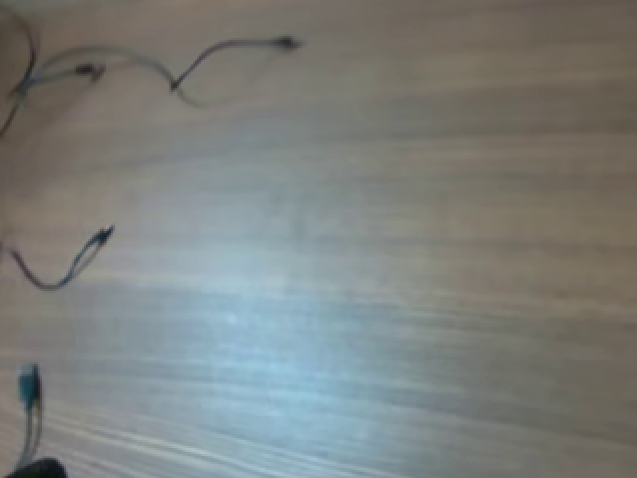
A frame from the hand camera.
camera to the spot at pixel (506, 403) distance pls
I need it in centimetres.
43.8 cm
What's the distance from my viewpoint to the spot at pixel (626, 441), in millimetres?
394 mm
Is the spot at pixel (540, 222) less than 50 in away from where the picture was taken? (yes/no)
Yes
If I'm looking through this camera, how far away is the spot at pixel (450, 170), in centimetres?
53.9 cm
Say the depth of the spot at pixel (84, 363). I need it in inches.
24.7 in
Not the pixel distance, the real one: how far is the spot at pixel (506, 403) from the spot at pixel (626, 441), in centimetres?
8.1 cm
